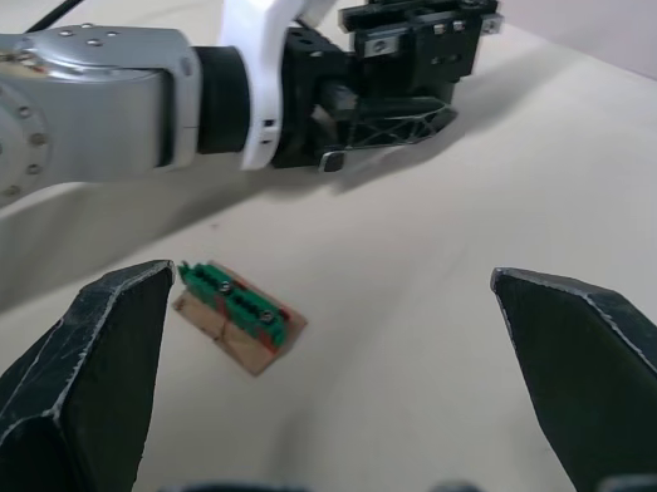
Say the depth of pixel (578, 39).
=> Pixel (578, 39) sits about 13.2 inches away.
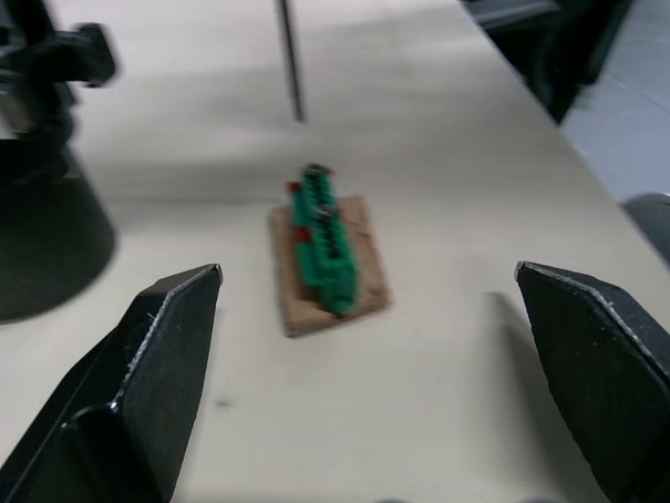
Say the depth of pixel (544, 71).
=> Pixel (544, 71) sits about 31.6 inches away.
